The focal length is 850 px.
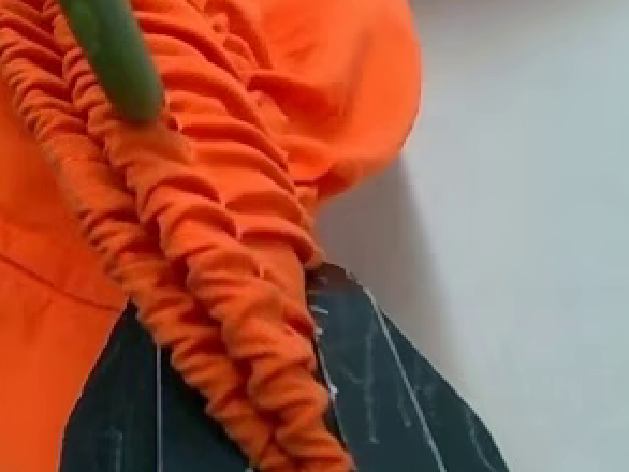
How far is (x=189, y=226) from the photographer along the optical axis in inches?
2.60

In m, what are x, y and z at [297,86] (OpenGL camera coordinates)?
(-0.003, 0.021, -0.122)

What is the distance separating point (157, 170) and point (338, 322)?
0.75 inches

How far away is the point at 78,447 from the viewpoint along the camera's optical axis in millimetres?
59

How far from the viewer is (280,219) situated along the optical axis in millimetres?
73

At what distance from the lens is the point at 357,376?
0.066 metres

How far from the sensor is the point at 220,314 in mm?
63

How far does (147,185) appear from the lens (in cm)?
6.7

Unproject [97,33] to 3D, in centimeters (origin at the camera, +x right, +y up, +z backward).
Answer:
(-1.6, 1.5, -6.1)

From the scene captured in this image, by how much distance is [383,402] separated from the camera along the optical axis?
6.5cm

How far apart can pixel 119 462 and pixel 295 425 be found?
13 mm

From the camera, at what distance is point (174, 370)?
0.064 metres

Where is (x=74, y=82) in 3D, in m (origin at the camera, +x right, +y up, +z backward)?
(-0.021, 0.013, -0.071)

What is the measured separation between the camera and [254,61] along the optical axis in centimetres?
11.5

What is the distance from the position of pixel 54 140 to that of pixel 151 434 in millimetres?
27
